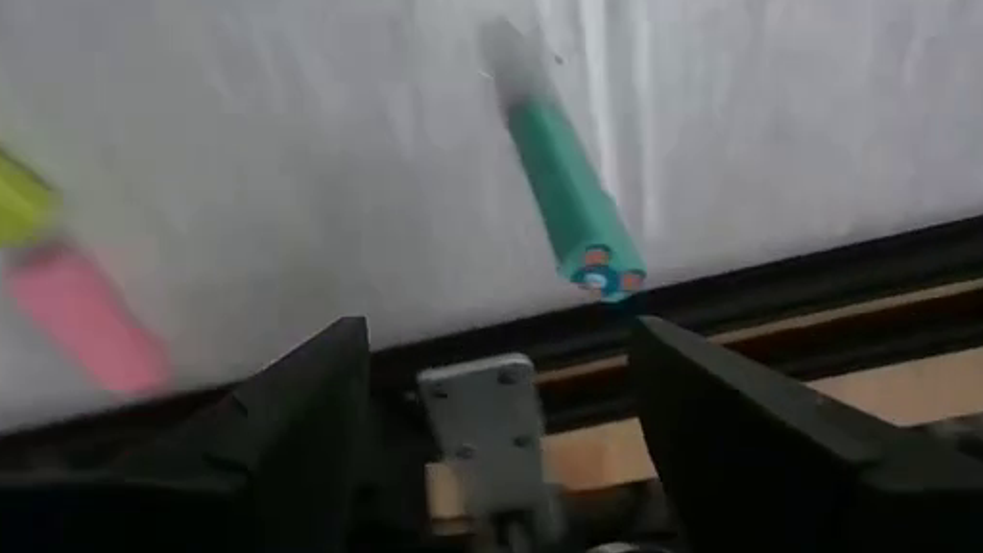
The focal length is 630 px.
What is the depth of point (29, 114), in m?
0.205
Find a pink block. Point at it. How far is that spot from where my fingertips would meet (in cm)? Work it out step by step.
Where the fingertips would meet: pixel (489, 349), depth: about 10.9 cm
Pink block: pixel (62, 292), depth: about 23.6 cm
Ahead = object depth - fingertip depth = 23.6 - 10.9 = 12.7 cm
Right of the fingertips: about -15.0 cm
Down from the fingertips: about 0.0 cm
Distance = sqrt(ahead^2 + right^2 + down^2) = sqrt(12.7^2 + (-15.0)^2 + 0.0^2) = 19.7 cm
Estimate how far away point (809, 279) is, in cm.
27.8
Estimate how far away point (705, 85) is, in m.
0.221
